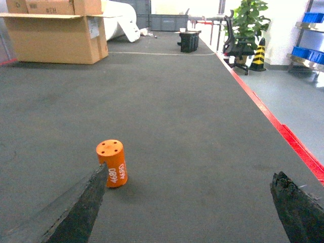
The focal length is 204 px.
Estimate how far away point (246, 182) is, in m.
0.39
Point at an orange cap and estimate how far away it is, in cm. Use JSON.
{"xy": [112, 162], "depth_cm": 34.0}
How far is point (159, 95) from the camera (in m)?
0.78
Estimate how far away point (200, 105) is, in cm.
70.7
